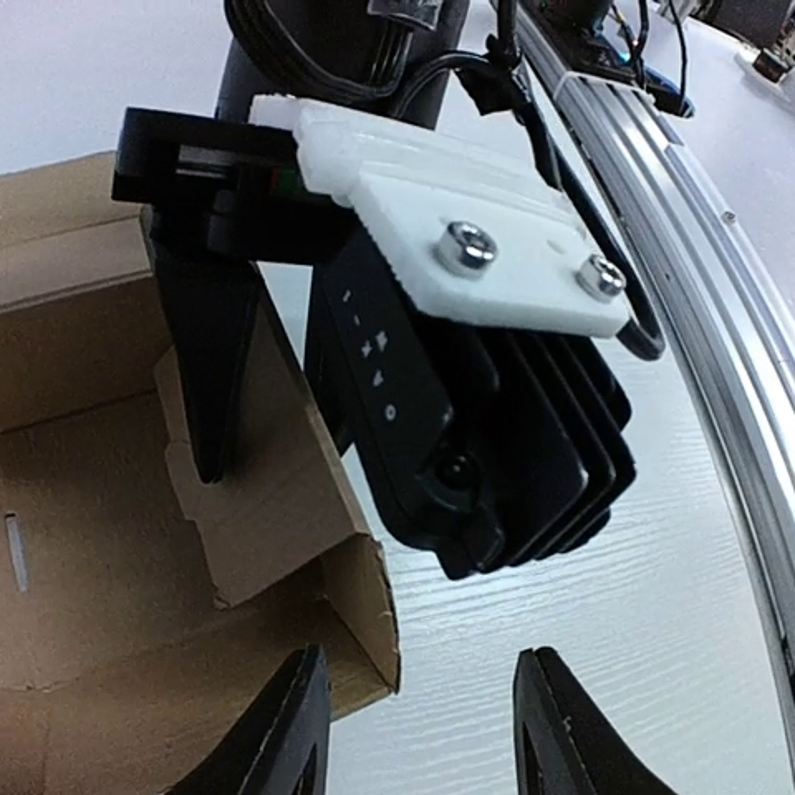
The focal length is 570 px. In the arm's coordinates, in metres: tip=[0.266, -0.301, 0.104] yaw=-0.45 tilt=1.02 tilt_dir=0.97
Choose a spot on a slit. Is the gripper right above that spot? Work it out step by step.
Slit: pixel (15, 552)
Going straight down, the gripper lands at: (382, 686)
Error right in the image ≈ -0.131 m
Error up in the image ≈ 0.031 m
Image right, in the arm's axes = (cos(yaw), sin(yaw)) = (cos(-0.45), sin(-0.45)) = (0.900, -0.435)
Image up, in the arm's axes = (-sin(yaw), cos(yaw)) = (0.435, 0.900)
Move = error right * image right + error up * image up = -0.131 * (0.900, -0.435) + 0.031 * (0.435, 0.900) = (-0.104, 0.085) m
New position = tip + move = (0.266, -0.301) + (-0.104, 0.085) = (0.162, -0.216) m
Length of the move = sqrt((-0.104)^2 + 0.085^2) = 0.134 m
Lined up (within 0.02 m)? 0.134 >= 0.02, so no
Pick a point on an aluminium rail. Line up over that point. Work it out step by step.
Aluminium rail: pixel (739, 416)
Going straight down, the gripper lands at: (382, 686)
Error right in the image ≈ 0.205 m
Error up in the image ≈ 0.134 m
Image right, in the arm's axes = (cos(yaw), sin(yaw)) = (cos(-0.45), sin(-0.45)) = (0.900, -0.435)
Image up, in the arm's axes = (-sin(yaw), cos(yaw)) = (0.435, 0.900)
Move = error right * image right + error up * image up = 0.205 * (0.900, -0.435) + 0.134 * (0.435, 0.900) = (0.243, 0.031) m
New position = tip + move = (0.266, -0.301) + (0.243, 0.031) = (0.509, -0.270) m
Length of the move = sqrt(0.243^2 + 0.031^2) = 0.245 m
Lined up already (within 0.02 m)? 0.245 >= 0.02, so no
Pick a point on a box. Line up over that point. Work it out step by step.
Box: pixel (62, 549)
Going straight down, the gripper lands at: (382, 686)
Error right in the image ≈ -0.112 m
Error up in the image ≈ 0.036 m
Image right, in the arm's axes = (cos(yaw), sin(yaw)) = (cos(-0.45), sin(-0.45)) = (0.900, -0.435)
Image up, in the arm's axes = (-sin(yaw), cos(yaw)) = (0.435, 0.900)
Move = error right * image right + error up * image up = -0.112 * (0.900, -0.435) + 0.036 * (0.435, 0.900) = (-0.085, 0.081) m
New position = tip + move = (0.266, -0.301) + (-0.085, 0.081) = (0.181, -0.220) m
Length of the move = sqrt((-0.085)^2 + 0.081^2) = 0.117 m
Lined up already (within 0.02 m)? 0.117 >= 0.02, so no
